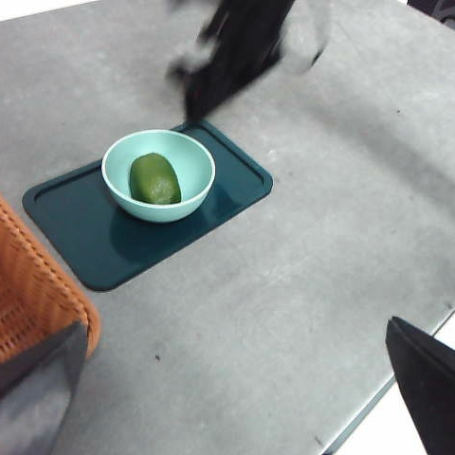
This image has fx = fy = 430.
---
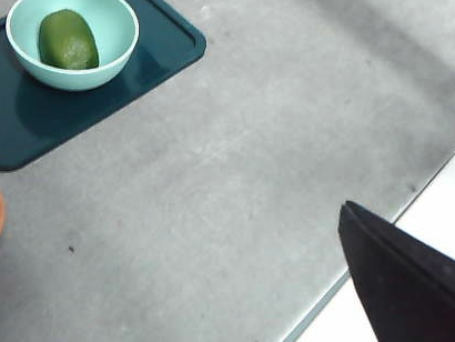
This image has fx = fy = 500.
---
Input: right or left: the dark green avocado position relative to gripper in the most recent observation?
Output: left
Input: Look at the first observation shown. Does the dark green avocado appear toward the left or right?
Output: left
